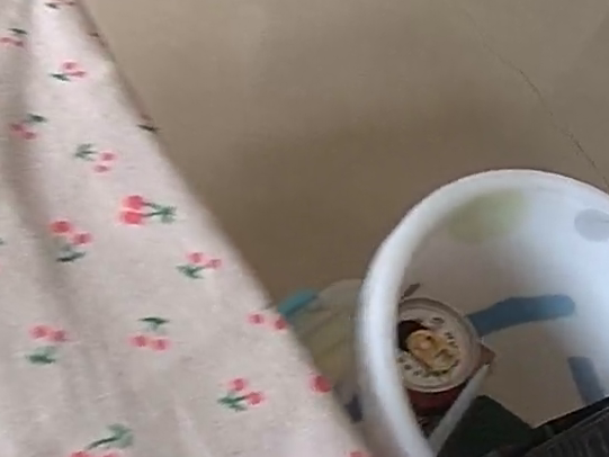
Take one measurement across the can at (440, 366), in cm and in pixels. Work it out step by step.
Actual size: about 5.2 cm
Opposite edges: (440, 302), (440, 412)
Size in the image = 412 - 302 = 110 px
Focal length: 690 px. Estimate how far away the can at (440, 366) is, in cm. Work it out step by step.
Depth = focal length * actual size / size in the image = 690 * 5.2 / 110 = 32.6 cm
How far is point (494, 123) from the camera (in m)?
0.81
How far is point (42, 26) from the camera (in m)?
0.26
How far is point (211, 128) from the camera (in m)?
0.67
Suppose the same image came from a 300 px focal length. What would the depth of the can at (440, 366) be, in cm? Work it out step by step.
Depth = focal length * actual size / size in the image = 300 * 5.2 / 110 = 14.2 cm
